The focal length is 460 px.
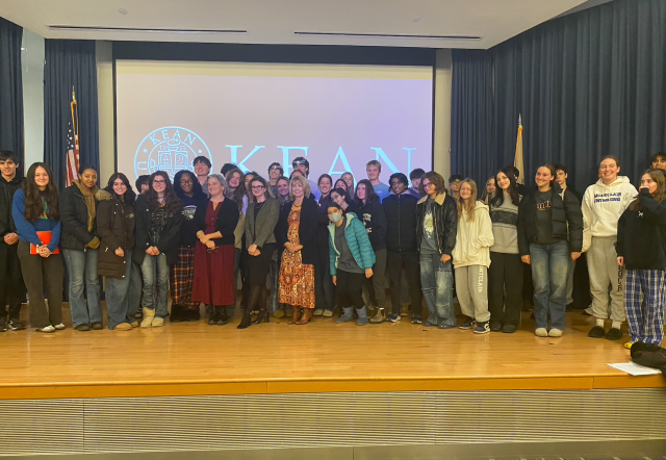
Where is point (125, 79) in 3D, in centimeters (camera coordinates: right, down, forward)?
(-270, -196, 595)

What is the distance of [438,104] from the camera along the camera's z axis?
20.9 ft

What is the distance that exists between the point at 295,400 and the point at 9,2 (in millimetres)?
4848

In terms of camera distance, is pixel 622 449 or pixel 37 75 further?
pixel 37 75

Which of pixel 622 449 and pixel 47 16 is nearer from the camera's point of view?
pixel 622 449

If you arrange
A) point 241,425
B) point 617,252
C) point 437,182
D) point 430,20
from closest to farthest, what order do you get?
point 241,425
point 617,252
point 437,182
point 430,20

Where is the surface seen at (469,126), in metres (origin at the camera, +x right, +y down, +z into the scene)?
(1.86, -1.41, 6.21)

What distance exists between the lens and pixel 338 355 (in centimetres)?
337

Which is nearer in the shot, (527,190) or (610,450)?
(610,450)

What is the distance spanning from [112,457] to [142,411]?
0.29 metres

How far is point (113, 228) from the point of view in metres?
4.10

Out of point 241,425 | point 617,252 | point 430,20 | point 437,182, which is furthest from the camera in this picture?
point 430,20

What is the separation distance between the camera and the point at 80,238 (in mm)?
4023

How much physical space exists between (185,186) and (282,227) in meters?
1.06

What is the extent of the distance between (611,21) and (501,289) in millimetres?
3217

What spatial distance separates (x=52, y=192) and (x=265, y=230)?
6.31 ft

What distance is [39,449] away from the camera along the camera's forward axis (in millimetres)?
2654

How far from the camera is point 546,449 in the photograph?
2.81m

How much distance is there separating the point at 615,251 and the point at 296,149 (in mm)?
3844

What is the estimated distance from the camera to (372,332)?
13.5 feet

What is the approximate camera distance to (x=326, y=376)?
2867 millimetres

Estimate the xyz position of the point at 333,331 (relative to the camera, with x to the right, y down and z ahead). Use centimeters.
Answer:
(0, 92, 414)

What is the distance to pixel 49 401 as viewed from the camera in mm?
2715
